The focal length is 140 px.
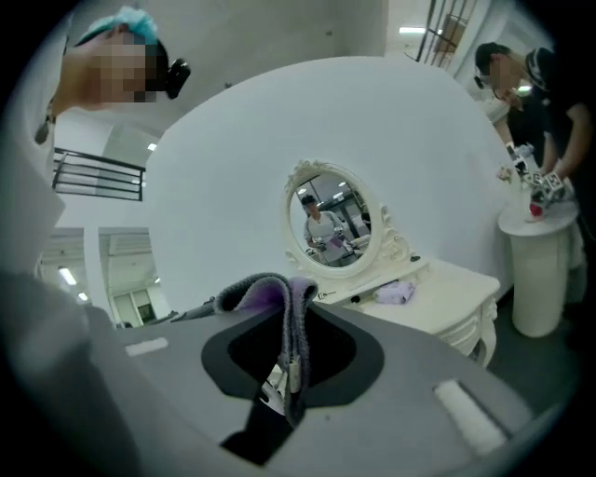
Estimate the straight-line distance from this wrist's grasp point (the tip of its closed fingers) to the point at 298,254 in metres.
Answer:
0.73

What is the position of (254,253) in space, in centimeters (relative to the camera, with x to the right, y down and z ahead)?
(-29.4, 13.5, 93.3)

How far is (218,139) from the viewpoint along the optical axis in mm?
1044

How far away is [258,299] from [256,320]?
0.02 m

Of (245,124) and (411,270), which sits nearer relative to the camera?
(411,270)

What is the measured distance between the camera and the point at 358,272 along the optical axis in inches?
28.67

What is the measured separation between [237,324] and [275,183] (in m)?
0.90

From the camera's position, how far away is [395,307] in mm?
477

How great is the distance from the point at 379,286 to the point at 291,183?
741 millimetres

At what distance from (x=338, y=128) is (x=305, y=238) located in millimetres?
731

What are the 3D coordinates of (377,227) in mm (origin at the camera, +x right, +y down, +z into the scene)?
(432, -34, 701)

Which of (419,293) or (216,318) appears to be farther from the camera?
(419,293)

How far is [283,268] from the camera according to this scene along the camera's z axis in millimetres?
876

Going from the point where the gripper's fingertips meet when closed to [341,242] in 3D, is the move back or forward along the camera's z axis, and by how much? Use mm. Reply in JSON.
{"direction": "forward", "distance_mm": 694}

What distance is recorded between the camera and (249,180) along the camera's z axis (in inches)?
36.72

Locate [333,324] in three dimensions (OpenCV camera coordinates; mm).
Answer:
(21, 52, 71)

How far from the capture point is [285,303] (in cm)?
8.5

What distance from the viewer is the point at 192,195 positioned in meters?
1.14

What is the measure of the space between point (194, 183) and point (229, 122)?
26.16 inches

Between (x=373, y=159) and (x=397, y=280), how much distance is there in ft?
2.18

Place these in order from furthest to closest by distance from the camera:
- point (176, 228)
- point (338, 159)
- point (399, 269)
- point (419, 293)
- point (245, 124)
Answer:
1. point (176, 228)
2. point (245, 124)
3. point (338, 159)
4. point (399, 269)
5. point (419, 293)

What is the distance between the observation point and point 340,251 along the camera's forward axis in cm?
80.0

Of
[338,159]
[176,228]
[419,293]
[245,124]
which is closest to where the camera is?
[419,293]

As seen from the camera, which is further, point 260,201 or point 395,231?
point 260,201

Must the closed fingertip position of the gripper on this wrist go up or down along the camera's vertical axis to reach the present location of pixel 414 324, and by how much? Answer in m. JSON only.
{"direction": "down", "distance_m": 0.254}

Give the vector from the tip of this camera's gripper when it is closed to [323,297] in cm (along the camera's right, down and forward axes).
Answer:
(15.5, 31.0, 65.0)

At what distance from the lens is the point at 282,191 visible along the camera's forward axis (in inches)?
33.55
